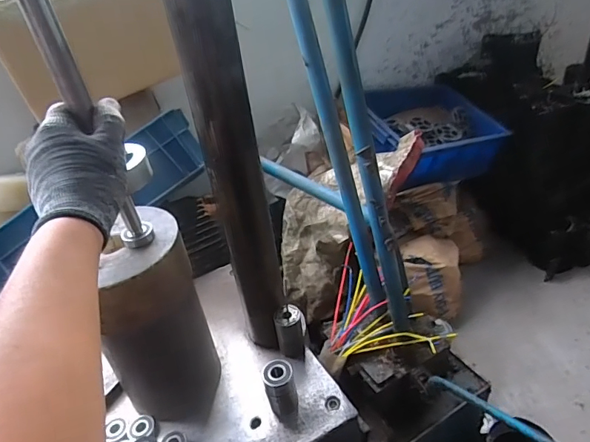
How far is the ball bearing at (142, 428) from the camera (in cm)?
57.7
